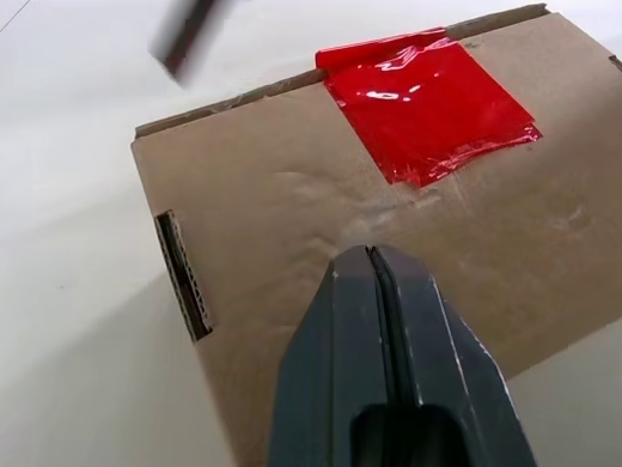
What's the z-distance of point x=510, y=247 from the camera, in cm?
Somewhere near 10.4 centimetres.
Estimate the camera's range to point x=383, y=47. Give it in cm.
14.5 centimetres.
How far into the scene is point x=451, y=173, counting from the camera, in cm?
Looks like 11.7 centimetres.
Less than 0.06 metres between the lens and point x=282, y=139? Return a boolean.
False
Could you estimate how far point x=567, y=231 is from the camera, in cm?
Estimated at 10.6 centimetres.
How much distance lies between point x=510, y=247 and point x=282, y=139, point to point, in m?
Somewhere around 0.062 metres.
